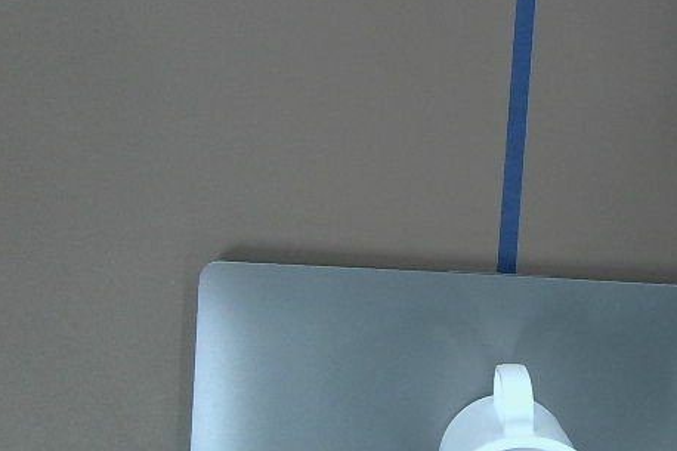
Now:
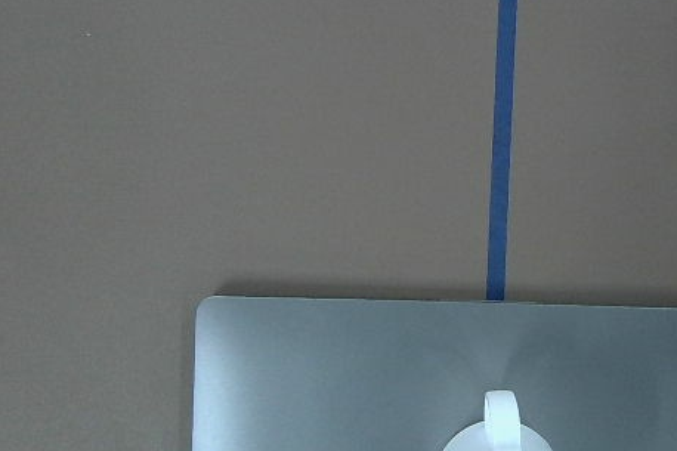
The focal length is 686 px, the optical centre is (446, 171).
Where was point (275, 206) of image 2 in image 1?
[283, 170]
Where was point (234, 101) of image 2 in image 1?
[242, 60]
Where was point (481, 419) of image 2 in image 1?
[489, 393]
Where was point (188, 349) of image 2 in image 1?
[190, 315]
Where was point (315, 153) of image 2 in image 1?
[325, 117]
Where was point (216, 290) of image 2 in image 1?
[220, 256]
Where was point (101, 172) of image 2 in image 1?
[102, 130]
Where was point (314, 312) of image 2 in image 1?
[320, 280]
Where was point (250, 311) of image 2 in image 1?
[255, 277]
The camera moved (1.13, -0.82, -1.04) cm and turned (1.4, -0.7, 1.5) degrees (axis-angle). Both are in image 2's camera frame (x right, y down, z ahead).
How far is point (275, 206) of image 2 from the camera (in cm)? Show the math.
Same point in image 1: (283, 170)
Lens distortion: small
With the camera's turn undone = (283, 170) rotated by (-1.4, 0.7, -1.5) degrees = (292, 191)
Parallax in x = 292 - 275 = 17 px
Pixels from centre = 292 - 446 = -154 px
Depth = (focal length * move right - pixels from centre * move ahead) / parallax = (686 * 1.13 - (-154) * (-1.04)) / 17 = (775.18 - 160.16) / 17 = 615.02 / 17 = 36.2 cm
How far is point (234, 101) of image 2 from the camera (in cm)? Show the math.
Same point in image 1: (242, 60)
Lens distortion: small
With the camera's turn undone = (242, 60) rotated by (-1.4, 0.7, -1.5) degrees = (249, 83)
Parallax in y = 83 - 101 = -18 px
Pixels from centre = 83 - 171 = -88 px
Depth = (focal length * move down - pixels from centre * move ahead) / parallax = (686 * (-0.82) - (-88) * (-1.04)) / (-18) = (-562.52 - 91.52) / (-18) = -654.04 / (-18) = 36.3 cm
